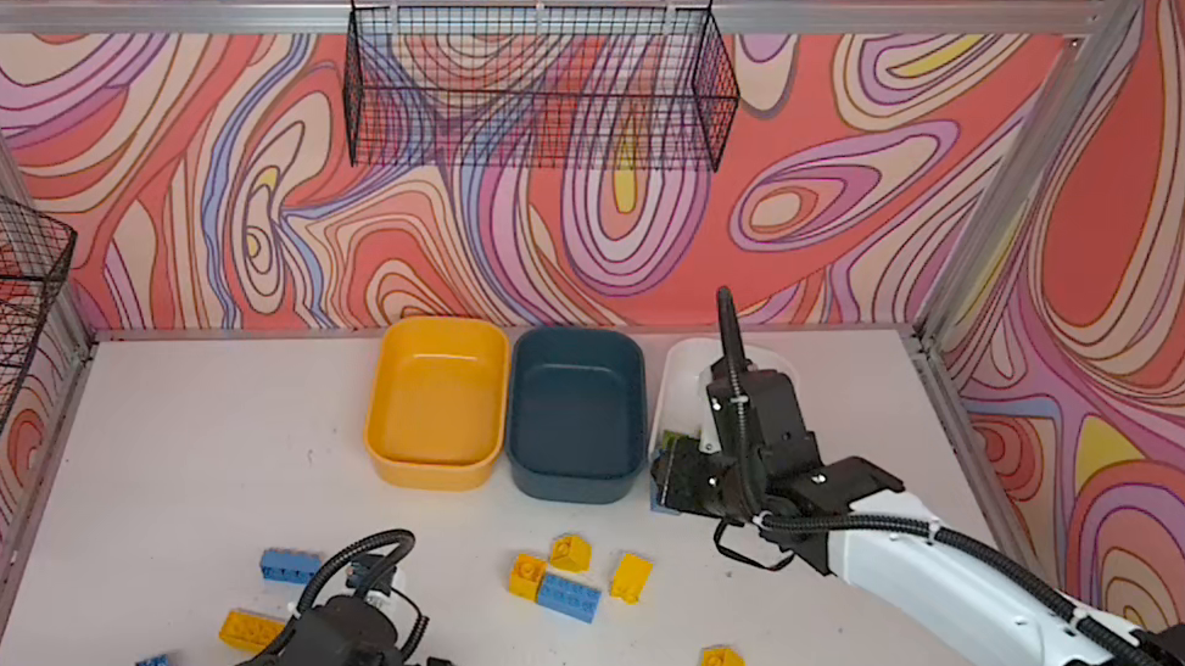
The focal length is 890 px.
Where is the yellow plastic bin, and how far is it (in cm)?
(440, 390), 116.2 cm
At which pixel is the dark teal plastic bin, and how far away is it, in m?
(579, 398), 1.149 m
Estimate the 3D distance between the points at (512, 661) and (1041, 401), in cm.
69.8
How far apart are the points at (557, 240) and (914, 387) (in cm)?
52.2
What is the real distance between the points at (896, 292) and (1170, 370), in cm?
43.6
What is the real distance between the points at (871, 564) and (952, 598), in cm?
6.2
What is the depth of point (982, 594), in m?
0.523
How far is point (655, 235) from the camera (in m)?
1.179
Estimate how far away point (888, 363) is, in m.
1.249
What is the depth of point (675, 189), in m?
1.132
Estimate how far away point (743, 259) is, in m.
1.209
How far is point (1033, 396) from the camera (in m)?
1.077
